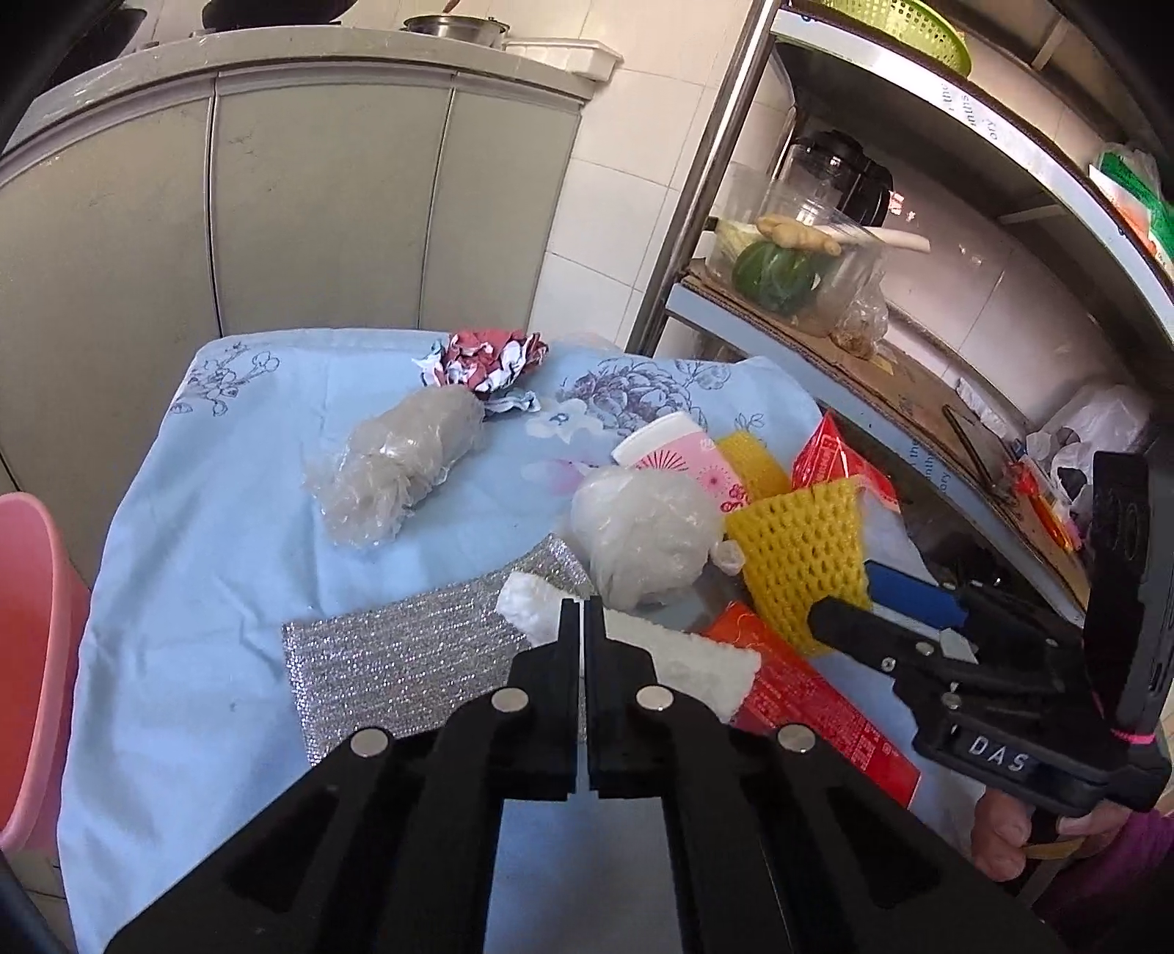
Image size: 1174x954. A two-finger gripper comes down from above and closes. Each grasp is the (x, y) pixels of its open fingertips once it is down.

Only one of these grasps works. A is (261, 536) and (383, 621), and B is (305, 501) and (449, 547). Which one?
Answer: B

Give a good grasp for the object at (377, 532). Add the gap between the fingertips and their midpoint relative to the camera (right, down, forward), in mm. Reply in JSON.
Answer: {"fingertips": [[337, 451], [457, 505]], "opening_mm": 72, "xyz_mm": [-92, -10, 204]}

